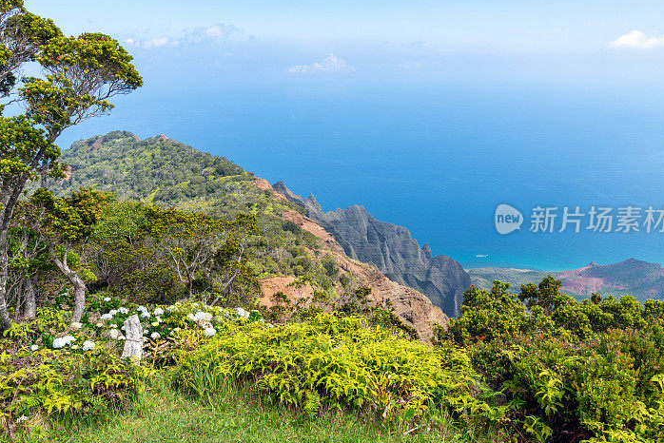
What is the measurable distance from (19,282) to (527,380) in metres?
8.96

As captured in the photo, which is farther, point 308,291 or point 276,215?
point 276,215

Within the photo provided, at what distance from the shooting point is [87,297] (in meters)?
8.92

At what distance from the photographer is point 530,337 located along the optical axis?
17.4ft

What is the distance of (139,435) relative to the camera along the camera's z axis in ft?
12.0

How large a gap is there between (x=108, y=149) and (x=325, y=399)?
8692 centimetres

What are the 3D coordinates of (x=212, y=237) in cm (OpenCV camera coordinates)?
(-371, 49, 1203)

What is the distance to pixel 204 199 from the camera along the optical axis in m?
44.9

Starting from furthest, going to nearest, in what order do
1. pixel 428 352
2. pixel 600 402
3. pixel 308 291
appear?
pixel 308 291, pixel 428 352, pixel 600 402

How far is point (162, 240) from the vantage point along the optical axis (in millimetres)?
12215

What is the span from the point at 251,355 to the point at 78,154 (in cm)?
9159

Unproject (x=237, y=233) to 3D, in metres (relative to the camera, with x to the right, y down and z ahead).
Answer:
(-2.98, 0.37, 12.17)

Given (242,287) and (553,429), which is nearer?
(553,429)

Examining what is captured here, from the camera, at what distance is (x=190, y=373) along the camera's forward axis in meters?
4.56

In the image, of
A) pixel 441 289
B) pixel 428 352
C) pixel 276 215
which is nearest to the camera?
pixel 428 352

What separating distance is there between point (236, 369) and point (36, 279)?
6667 millimetres

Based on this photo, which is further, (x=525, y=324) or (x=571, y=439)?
(x=525, y=324)

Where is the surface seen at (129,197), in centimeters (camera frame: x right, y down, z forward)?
(-2552, -305, 4869)

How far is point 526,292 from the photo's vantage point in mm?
11549

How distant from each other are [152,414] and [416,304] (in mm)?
20238

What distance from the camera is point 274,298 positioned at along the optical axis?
518 inches

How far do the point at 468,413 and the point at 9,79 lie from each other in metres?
9.89

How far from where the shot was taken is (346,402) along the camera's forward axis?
407 centimetres
